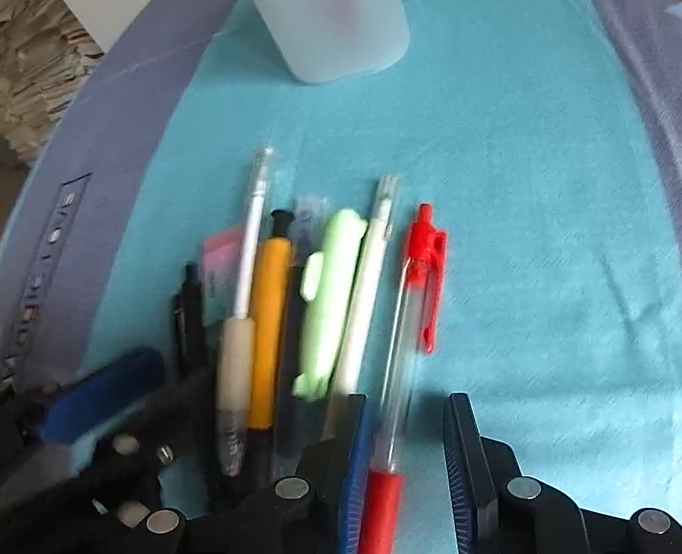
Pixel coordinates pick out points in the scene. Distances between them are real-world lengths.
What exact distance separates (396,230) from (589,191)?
0.240 feet

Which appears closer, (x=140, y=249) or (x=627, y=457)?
(x=627, y=457)

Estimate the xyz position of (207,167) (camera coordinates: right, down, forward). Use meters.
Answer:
(-0.069, -0.055, 0.207)

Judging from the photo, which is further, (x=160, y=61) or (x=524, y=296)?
(x=160, y=61)

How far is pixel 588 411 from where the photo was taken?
0.107 metres

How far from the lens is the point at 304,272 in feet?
0.499

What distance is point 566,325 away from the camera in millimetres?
120

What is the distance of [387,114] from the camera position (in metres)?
0.182

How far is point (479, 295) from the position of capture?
0.134 m

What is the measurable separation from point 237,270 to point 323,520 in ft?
0.344

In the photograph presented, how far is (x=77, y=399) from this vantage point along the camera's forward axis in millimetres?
124

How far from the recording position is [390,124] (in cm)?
17.9

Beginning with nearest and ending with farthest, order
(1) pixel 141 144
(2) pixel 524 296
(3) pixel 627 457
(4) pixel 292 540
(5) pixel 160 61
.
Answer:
(4) pixel 292 540 < (3) pixel 627 457 < (2) pixel 524 296 < (1) pixel 141 144 < (5) pixel 160 61

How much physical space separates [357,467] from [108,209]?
0.211 metres

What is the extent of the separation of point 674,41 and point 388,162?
17.3cm

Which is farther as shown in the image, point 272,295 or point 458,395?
point 272,295

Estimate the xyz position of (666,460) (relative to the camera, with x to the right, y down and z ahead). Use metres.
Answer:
(0.093, 0.054, 0.091)

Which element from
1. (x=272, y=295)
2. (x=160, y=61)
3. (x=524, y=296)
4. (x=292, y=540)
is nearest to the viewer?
(x=292, y=540)

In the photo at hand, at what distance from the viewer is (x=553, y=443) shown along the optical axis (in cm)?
10.7

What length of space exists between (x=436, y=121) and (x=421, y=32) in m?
0.073

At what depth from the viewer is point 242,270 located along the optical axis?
152 mm

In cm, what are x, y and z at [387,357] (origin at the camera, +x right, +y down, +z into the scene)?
(1.5, 2.6, 13.6)

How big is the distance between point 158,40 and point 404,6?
0.740 feet
